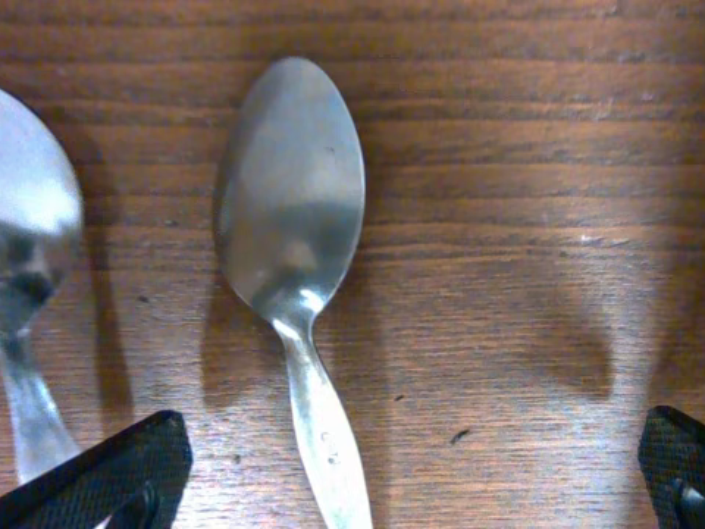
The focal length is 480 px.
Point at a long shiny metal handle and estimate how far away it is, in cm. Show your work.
Position in the image: (331, 456)
Endpoints: (295, 433), (346, 418)
Size in the image = sqrt((346 - 295)**2 + (433 - 418)**2) = 53 px
Actual size ~ 1.1 cm
Depth = focal length * actual size / size in the image = 480 * 1.1 / 53 = 10.0 cm
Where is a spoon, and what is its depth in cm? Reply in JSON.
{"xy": [291, 190], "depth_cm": 8.4}
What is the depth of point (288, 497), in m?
0.110
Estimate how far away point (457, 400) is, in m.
0.104
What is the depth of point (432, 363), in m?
0.101
